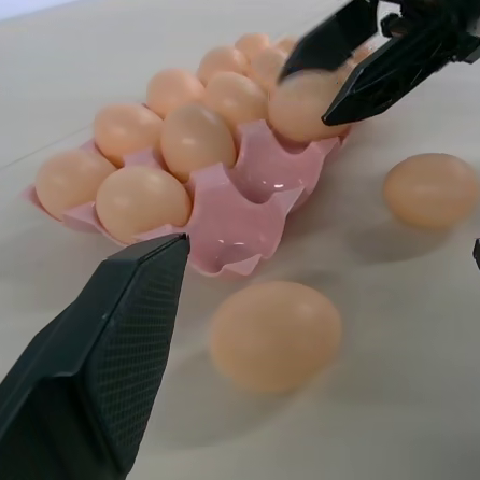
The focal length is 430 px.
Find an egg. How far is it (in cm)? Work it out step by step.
Pixel: (70, 178)
Edges: (39, 198), (104, 159)
Size in the image = √((104 - 39)² + (198 - 159)²) = 76 px
Physical size ≈ 3.9 cm
Depth = focal length × physical size / size in the image = 430 × 3.9 / 76 = 22.1 cm
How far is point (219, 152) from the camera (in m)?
0.22
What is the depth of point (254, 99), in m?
0.23
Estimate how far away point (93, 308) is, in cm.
6.5
